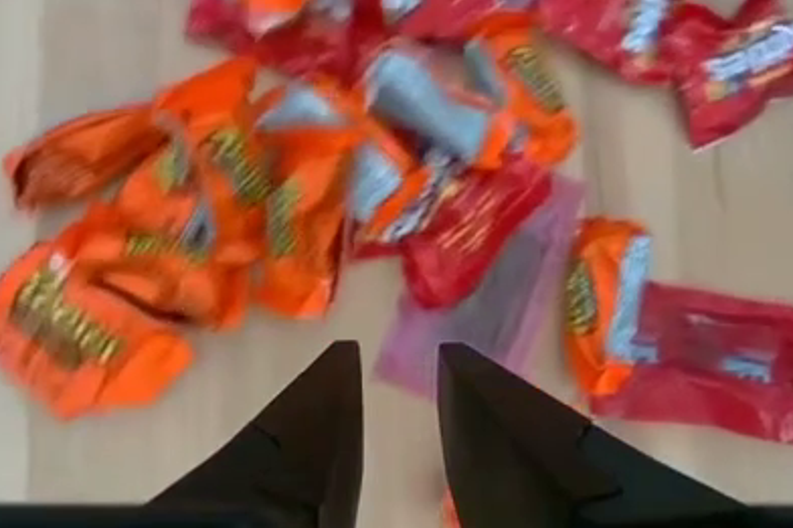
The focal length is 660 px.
1. How much should the end effector move right or left, up or down, and forward or back to get to the candy at (x=743, y=55)?
Roughly 16.9 cm to the right, 4.1 cm up and 21.7 cm forward.
2. How much more forward travel do the fingers need to be level with the orange packet at (x=609, y=274)?
About 15.8 cm.
3. How far sideways must you move the gripper to be aligned with the orange packet at (x=609, y=274)?
Around 9.7 cm to the right.
